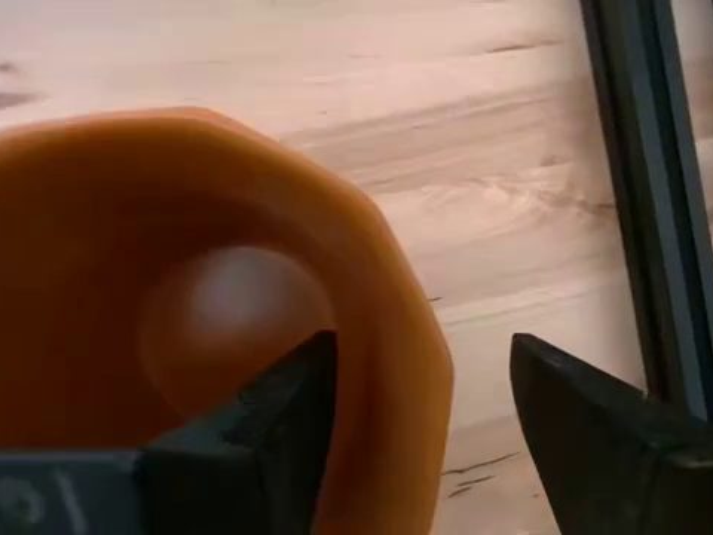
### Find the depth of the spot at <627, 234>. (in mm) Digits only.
186

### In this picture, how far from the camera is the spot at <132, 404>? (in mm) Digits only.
150

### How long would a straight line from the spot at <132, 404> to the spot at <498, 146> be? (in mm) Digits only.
155

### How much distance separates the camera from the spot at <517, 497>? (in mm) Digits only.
183

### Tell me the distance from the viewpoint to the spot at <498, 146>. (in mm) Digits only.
183

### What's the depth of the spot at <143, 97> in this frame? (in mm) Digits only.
167

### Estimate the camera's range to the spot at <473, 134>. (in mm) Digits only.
182

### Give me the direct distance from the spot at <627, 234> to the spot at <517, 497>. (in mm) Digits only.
113

